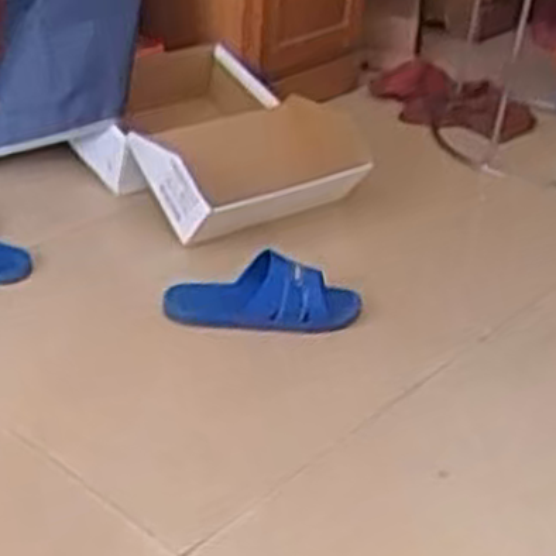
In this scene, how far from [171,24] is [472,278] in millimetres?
768

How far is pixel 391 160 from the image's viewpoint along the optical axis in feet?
7.54

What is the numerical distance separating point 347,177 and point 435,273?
37.2 cm

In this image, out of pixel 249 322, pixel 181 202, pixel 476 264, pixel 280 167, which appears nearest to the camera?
pixel 249 322

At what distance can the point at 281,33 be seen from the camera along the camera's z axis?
208.2 cm

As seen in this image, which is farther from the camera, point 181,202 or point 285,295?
point 181,202

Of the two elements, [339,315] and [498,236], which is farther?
[498,236]

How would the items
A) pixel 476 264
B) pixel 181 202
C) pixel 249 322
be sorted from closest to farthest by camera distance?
pixel 249 322 < pixel 181 202 < pixel 476 264

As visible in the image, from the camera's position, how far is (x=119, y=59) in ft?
6.11

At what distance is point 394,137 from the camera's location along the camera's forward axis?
2.34 meters

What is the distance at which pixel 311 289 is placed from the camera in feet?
5.17

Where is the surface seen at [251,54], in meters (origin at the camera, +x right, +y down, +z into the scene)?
(-0.050, -0.421, 2.063)

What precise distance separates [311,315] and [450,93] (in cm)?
97.4

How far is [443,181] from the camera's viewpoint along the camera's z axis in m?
2.27

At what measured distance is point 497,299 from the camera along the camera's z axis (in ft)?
7.05

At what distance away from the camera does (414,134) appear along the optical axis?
7.662 feet

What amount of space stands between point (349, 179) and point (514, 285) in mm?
481

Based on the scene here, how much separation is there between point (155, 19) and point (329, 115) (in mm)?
425

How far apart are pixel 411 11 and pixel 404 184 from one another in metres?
0.53

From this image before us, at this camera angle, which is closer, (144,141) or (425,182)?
(144,141)

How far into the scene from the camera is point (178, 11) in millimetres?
2095

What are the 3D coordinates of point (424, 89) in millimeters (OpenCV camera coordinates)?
(317, -409, 2381)

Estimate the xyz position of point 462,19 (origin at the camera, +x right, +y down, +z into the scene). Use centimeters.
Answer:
(45.4, -63.9, 271.2)
